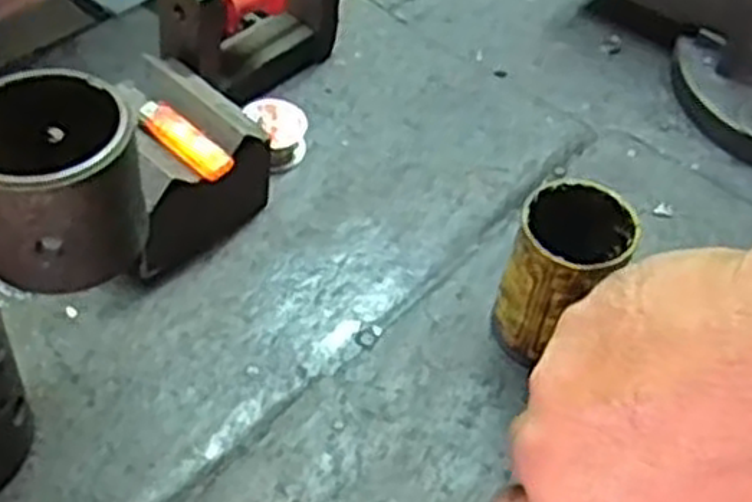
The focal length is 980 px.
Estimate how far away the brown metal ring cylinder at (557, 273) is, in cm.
65.8
